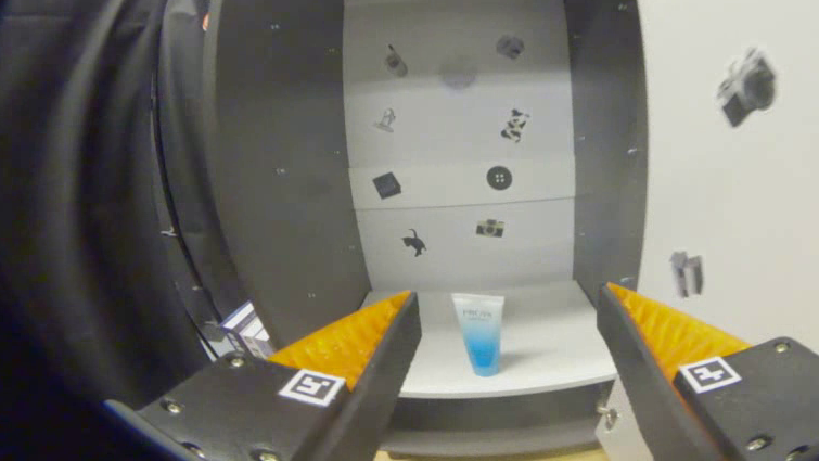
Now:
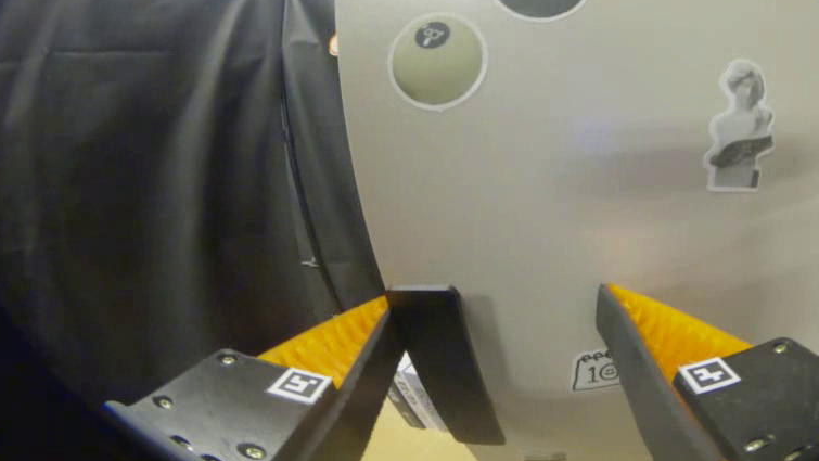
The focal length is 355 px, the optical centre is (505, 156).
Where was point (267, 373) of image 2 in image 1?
on the gripper
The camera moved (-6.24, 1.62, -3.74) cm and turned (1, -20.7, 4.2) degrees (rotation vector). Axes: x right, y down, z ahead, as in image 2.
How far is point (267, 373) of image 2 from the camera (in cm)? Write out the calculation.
Same point in image 1: it moves with the camera, so can't triangulate
Depth by eye ~ 6.4 cm
